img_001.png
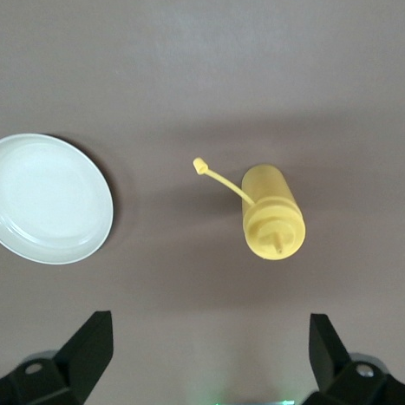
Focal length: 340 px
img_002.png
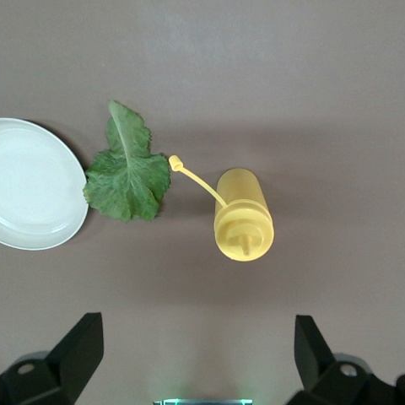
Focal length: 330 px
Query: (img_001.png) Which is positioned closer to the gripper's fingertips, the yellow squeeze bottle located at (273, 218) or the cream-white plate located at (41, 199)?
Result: the yellow squeeze bottle
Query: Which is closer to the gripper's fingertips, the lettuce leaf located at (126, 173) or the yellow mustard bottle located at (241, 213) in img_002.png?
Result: the yellow mustard bottle
